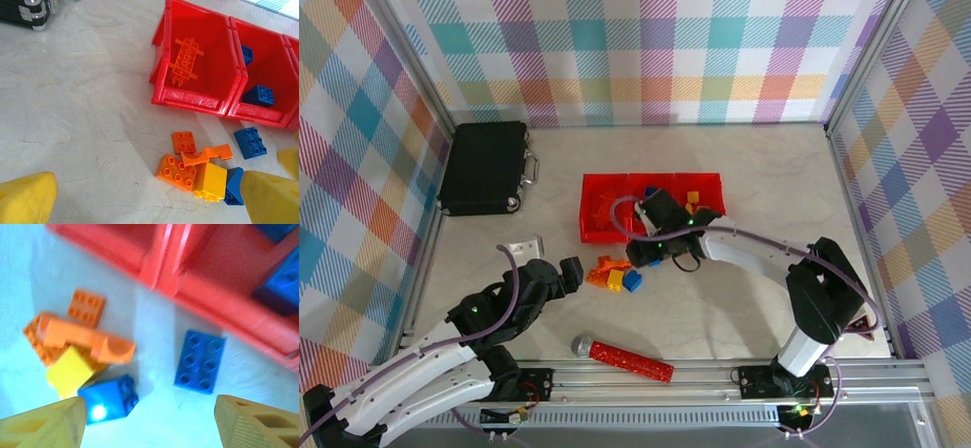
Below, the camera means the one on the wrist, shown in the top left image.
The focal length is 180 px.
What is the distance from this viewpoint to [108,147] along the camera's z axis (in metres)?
0.248

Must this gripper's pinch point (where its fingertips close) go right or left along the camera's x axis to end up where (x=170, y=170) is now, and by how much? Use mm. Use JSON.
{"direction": "right", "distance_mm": 30}

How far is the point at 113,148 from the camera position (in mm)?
249

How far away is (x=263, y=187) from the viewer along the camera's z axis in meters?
0.076

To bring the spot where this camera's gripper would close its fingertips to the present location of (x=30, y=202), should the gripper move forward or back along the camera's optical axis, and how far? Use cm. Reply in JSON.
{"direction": "back", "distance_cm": 1.9}

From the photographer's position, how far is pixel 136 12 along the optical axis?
0.383 meters

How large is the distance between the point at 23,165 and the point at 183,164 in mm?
195

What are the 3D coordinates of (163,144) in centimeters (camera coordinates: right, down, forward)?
(2.5, 4.7, 27.2)

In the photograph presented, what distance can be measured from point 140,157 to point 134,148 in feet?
0.047

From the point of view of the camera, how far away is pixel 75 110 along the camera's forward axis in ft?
0.841

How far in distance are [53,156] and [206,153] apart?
189mm

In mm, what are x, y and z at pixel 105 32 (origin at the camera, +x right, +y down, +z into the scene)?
(-75, -148, 334)

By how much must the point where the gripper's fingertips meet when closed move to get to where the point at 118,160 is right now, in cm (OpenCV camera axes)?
(-3.8, 2.8, 15.2)

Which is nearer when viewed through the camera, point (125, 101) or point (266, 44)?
point (125, 101)

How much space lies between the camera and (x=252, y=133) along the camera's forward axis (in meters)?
0.302

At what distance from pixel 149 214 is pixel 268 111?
0.246 metres

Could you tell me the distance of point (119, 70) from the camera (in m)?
0.307

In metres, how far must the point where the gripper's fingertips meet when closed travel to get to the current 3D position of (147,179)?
0.161

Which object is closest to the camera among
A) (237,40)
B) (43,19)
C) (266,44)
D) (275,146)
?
(43,19)

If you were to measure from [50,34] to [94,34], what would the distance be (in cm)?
7.1

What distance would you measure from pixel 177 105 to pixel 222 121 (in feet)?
0.342

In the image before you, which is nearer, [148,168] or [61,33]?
[148,168]

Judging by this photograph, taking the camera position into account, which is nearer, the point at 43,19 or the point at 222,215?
the point at 222,215

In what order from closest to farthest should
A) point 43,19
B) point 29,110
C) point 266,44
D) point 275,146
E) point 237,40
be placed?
point 29,110
point 43,19
point 237,40
point 275,146
point 266,44

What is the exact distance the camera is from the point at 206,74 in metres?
0.343

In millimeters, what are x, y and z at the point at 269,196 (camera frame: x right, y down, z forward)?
(49, 34, 73)

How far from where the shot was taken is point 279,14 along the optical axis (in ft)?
1.953
